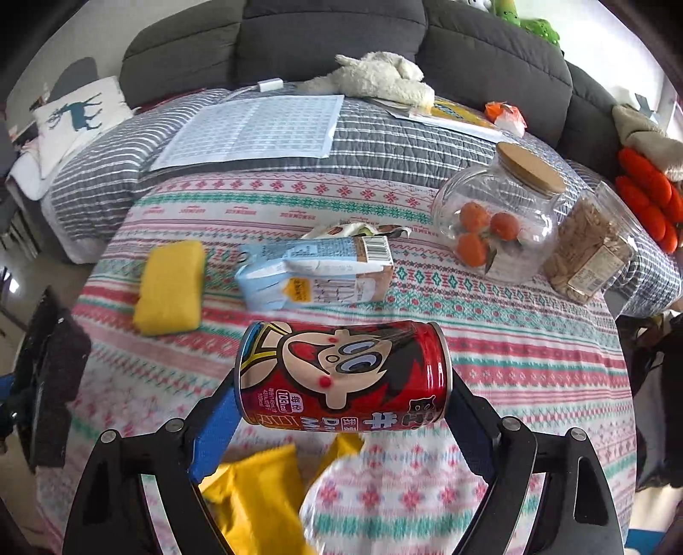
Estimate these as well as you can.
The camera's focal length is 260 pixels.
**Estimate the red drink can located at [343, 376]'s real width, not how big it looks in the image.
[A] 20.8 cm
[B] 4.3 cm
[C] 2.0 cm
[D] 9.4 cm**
[B]

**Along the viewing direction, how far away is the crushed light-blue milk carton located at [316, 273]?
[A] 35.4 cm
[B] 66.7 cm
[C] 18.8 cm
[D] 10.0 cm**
[C]

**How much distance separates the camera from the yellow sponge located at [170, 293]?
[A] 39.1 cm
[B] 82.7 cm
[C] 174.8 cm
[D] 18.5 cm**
[D]

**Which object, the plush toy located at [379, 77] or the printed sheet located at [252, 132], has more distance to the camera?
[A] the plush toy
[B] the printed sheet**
[A]

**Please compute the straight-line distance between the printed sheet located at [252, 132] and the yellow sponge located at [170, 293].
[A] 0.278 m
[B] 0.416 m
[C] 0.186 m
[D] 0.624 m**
[A]

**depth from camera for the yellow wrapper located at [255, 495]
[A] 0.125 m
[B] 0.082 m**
[A]

